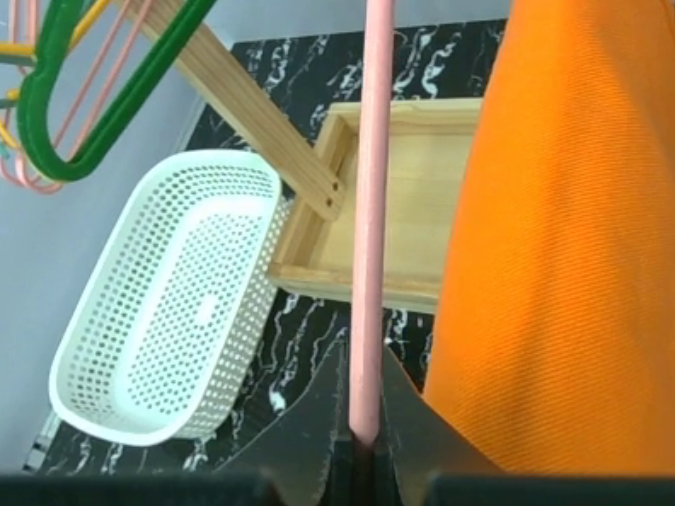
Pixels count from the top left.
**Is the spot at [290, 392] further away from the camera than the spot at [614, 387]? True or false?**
true

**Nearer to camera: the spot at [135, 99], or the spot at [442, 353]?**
the spot at [442, 353]

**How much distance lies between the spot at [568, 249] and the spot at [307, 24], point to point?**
roughly 87.5 centimetres

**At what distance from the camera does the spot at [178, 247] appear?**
roughly 91.3 centimetres

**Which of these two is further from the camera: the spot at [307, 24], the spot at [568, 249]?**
the spot at [307, 24]

